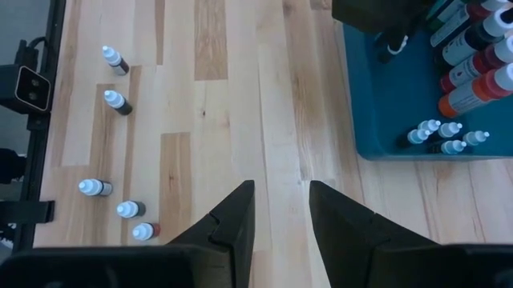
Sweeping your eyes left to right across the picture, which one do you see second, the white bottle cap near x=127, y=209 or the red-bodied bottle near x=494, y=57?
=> the red-bodied bottle
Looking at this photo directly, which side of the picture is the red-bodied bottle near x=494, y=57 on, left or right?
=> right
